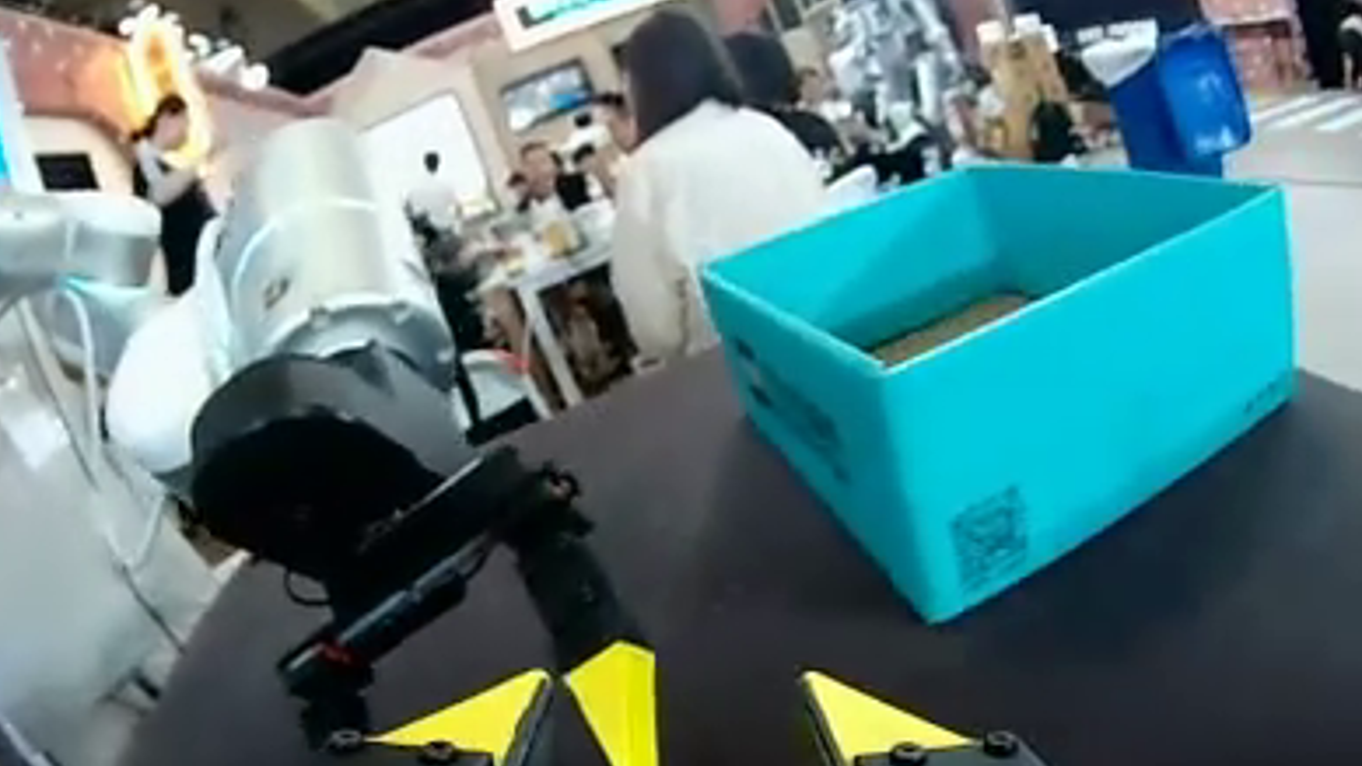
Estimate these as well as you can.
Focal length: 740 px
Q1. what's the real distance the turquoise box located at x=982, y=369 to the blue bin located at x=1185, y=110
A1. about 2.778 m

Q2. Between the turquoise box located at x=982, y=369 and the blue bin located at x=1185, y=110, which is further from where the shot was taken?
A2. the blue bin

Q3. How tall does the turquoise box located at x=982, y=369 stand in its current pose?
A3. about 0.140 m

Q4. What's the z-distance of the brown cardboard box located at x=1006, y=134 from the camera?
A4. about 4.290 m

